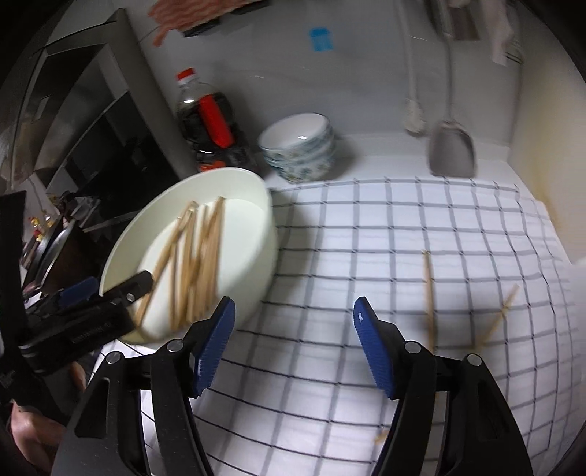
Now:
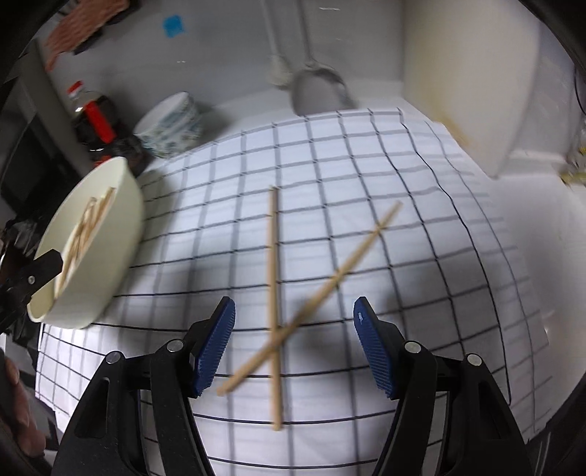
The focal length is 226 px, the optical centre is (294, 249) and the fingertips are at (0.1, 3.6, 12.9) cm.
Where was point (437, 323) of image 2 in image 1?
[524, 387]
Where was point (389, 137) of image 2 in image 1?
[508, 215]
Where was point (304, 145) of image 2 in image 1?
[445, 210]
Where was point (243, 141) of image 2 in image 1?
[387, 189]
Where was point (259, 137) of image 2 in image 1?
[404, 189]
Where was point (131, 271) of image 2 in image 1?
[262, 307]
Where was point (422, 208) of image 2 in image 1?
[530, 292]
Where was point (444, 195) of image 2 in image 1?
[544, 281]
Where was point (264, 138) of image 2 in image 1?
[408, 192]
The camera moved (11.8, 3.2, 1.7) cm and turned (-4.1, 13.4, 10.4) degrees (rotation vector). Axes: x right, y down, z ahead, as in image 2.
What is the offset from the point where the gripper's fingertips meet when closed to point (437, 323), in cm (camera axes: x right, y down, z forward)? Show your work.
In image 1: (524, 387)
Lens distortion: too large to triangulate
Depth ≈ 14.7 cm
Right of the camera ≈ 11.4 cm
Down from the camera ≈ 5.9 cm
From the fingertips = (right, down, depth) - fingertips = (11.4, 5.9, 14.7) - (0.1, 3.6, 12.9) = (11.3, 2.3, 1.8) cm
Between the fingers? no
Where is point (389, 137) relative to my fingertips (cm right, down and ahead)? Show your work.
In image 1: (508, 215)
Lens distortion: too large to triangulate
Depth ≈ 26.4 cm
Right of the camera ≈ 13.2 cm
Down from the camera ≈ -15.5 cm
From the fingertips = (right, down, depth) - fingertips = (13.2, -15.5, 26.4) - (0.1, 3.6, 12.9) = (13.1, -19.1, 13.5) cm
Between the fingers? no
